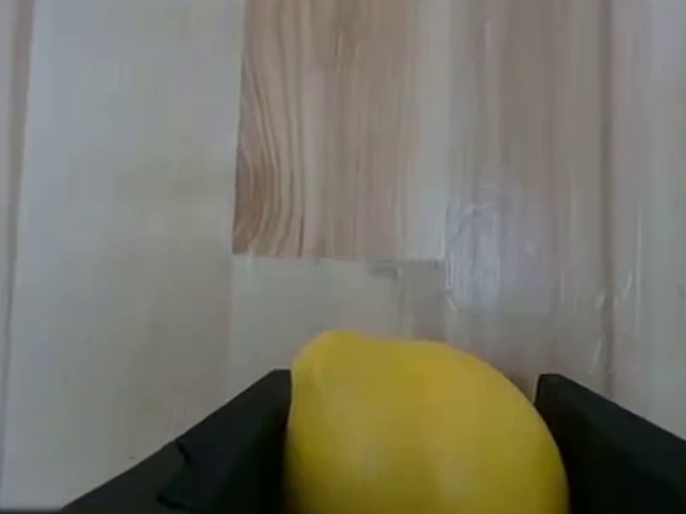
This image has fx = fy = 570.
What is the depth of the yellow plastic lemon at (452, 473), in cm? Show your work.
Actual size: about 4.1 cm
Endpoints: (286, 473), (564, 473)
Size in pixels = 564 - 286 = 278 px
Depth = focal length * actual size / size in pixels = 570 * 4.1 / 278 = 8.4 cm
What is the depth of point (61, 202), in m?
0.12
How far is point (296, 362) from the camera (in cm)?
10.3
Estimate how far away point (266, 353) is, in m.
0.12
